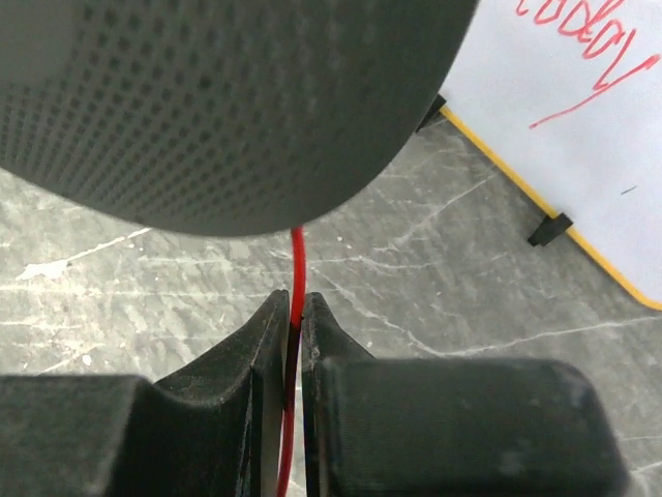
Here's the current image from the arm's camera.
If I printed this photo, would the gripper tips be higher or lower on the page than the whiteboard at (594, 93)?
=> lower
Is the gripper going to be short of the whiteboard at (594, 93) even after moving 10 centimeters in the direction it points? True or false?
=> true
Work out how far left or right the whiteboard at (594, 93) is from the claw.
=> right by 220 millimeters
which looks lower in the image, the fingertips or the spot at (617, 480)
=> the spot at (617, 480)
